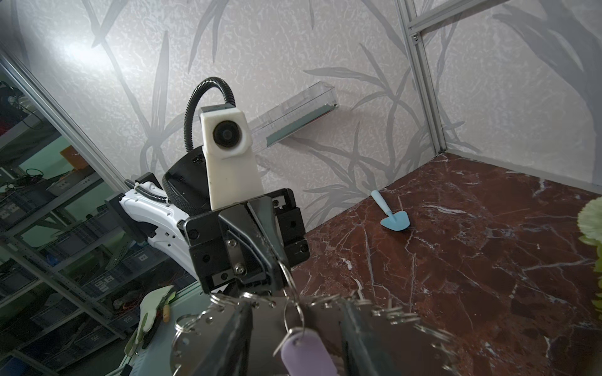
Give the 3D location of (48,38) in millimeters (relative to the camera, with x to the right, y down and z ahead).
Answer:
(-651, -378, 564)

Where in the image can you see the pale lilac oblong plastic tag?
[306, 354]

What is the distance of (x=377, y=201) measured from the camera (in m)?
0.675

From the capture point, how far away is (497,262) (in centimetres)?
39.2

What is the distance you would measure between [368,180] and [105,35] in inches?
35.88

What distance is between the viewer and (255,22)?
60.9cm

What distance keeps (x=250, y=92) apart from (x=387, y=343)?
689mm

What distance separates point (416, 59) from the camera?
67.2 centimetres

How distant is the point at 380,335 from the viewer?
0.115 metres

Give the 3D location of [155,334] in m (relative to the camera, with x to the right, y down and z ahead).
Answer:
(-0.476, 0.470, 0.734)

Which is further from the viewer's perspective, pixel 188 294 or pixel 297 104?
pixel 188 294

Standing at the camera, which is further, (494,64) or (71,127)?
(71,127)

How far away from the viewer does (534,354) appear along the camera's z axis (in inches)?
11.23

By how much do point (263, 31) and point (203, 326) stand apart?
2.342ft

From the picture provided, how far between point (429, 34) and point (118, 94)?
3.039 feet

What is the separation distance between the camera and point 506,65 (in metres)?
0.477

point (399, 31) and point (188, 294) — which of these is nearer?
point (399, 31)

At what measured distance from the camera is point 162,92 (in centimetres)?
63.9
